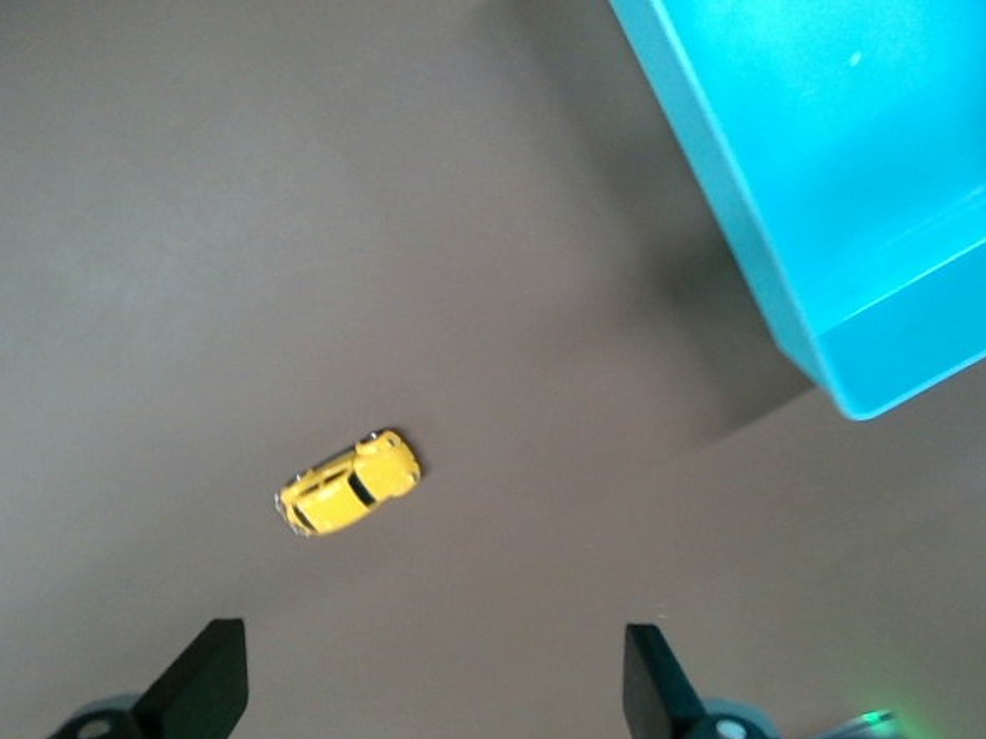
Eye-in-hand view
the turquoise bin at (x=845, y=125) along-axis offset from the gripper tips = 26.9 centimeters
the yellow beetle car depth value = 46.2 centimeters
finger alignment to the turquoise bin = Right: 24.4 centimeters, up: 20.7 centimeters
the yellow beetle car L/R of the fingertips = Left
